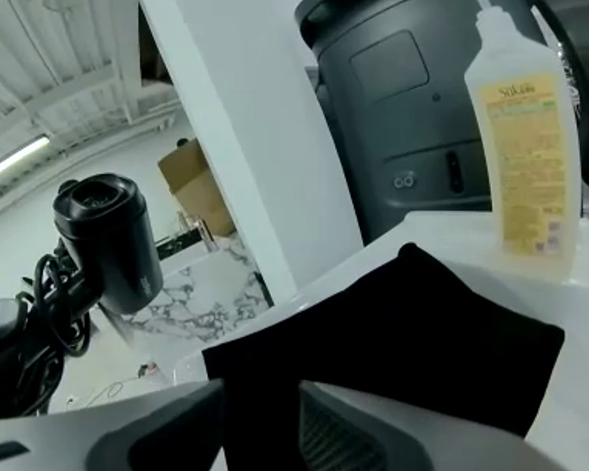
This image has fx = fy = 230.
### What is the true 3D distance from the point at (463, 168) to the point at (220, 268)? Roughly is fine.
724 mm

### I want to know how far the point at (165, 76) is from the camera. Roughly is fine.
2416 mm

### Estimate the distance from the camera to the point at (66, 393). Roughly is fine.
1189 mm

### Which object, the point at (312, 133) or the point at (463, 168), has more distance to the camera?
The point at (312, 133)

### As seen in the photo, which lies farther from the camera: the point at (220, 268) or the point at (408, 71)?
The point at (220, 268)

### Need depth of the point at (323, 148) from the camera. Roughly is fine.
565 mm

### Distance from the point at (312, 133) to the point at (165, 76)? Roughly is fine.
3045 mm

